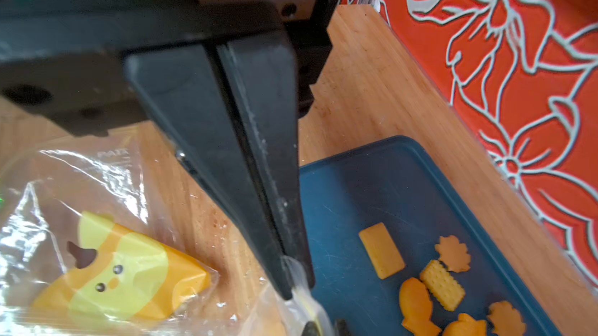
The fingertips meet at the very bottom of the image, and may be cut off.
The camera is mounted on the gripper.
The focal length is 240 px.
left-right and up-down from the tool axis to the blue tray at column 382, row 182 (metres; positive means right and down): +0.076, +0.048
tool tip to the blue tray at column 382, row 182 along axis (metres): 0.250
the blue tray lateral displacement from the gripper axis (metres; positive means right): +0.076
